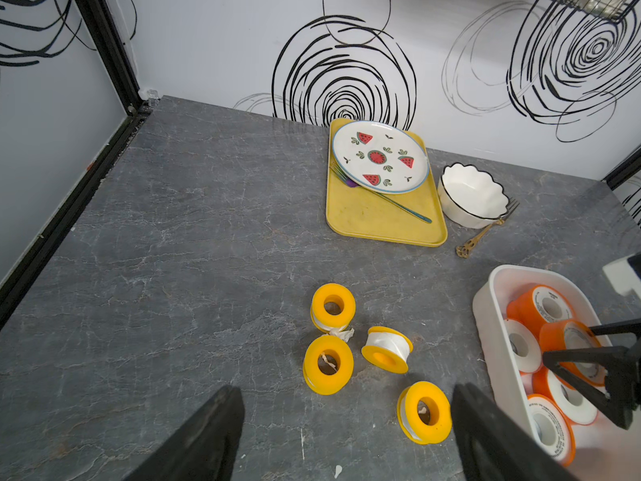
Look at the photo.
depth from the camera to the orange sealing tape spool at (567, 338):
13 inches
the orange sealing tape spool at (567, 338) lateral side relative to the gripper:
right
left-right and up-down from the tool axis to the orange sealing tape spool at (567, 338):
right: 10 inches, down: 6 inches
